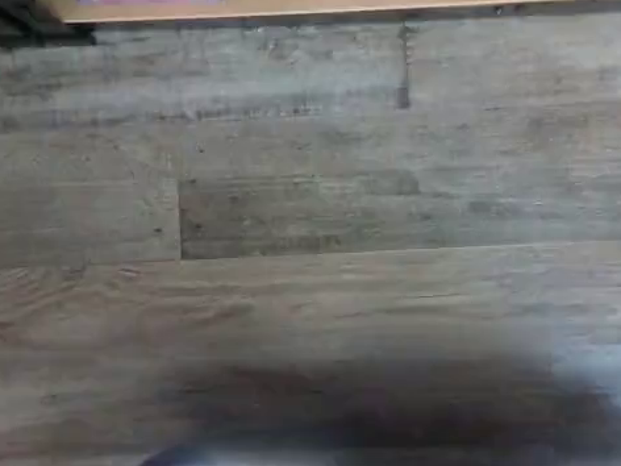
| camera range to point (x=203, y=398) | 31.8 inches |
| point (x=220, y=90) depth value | 32.1 inches |
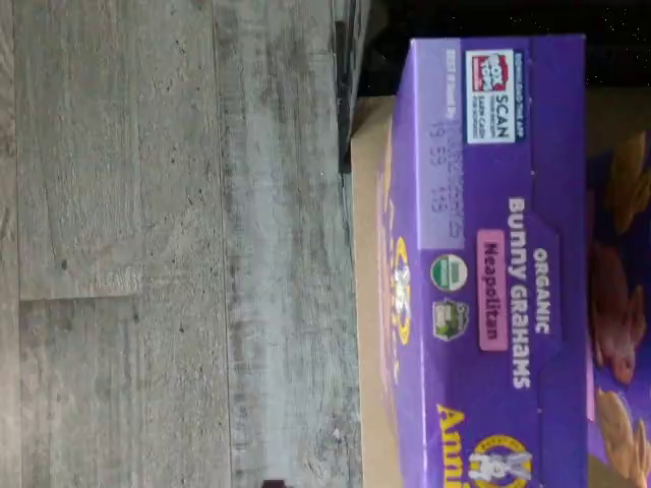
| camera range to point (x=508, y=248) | 6.4 inches |
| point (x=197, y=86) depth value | 17.4 inches |
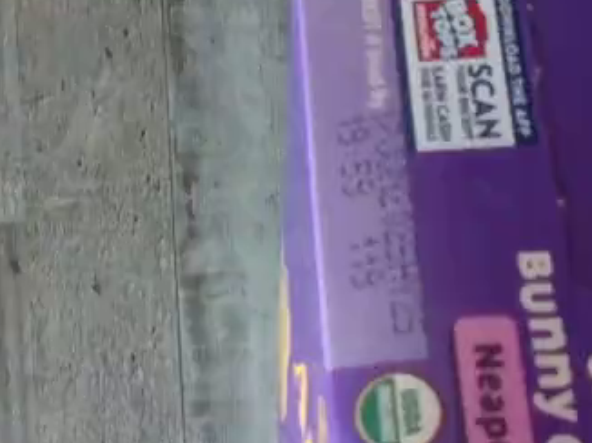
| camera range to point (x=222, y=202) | 16.7 inches |
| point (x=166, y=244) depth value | 16.6 inches |
